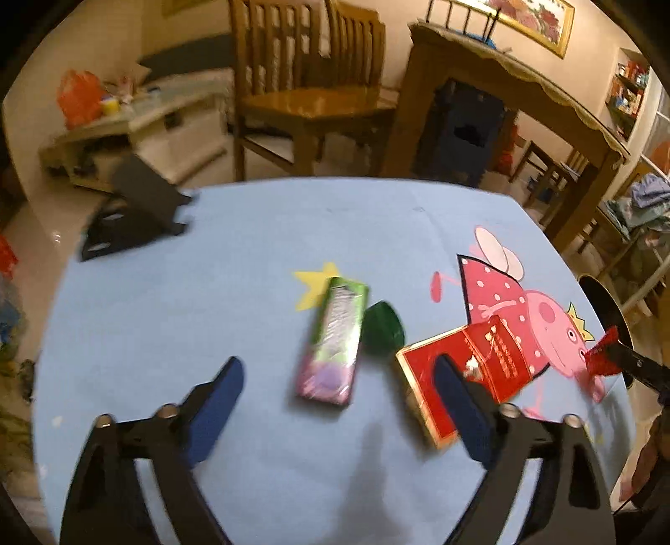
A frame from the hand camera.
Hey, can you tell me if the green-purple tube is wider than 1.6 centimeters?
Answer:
Yes.
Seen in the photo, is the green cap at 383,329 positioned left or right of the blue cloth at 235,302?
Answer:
Right.
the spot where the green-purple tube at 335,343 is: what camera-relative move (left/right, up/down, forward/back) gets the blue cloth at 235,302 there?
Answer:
7 centimeters to the right, 2 centimeters down and 3 centimeters back.
